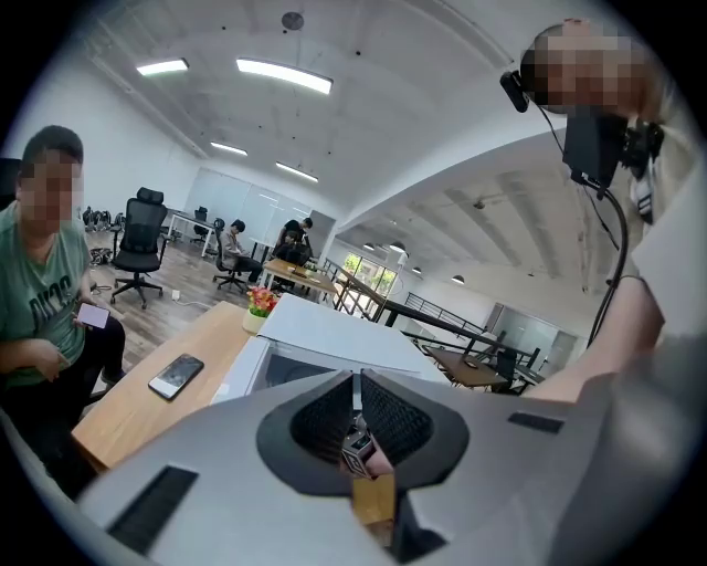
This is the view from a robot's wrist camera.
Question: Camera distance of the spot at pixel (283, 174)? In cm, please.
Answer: 451.8 cm.

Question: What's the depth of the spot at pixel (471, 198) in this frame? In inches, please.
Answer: 121.5 in.

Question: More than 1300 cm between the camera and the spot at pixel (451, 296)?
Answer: No.

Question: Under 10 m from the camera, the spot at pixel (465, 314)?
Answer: Yes.

